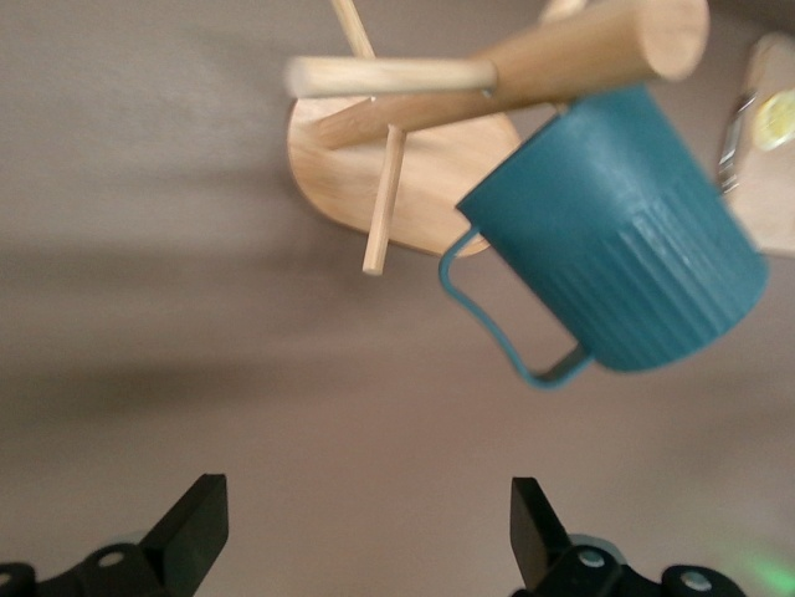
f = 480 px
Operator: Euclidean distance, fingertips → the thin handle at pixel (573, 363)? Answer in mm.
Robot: around 101 millimeters
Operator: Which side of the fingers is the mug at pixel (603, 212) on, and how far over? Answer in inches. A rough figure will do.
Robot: right 3 inches
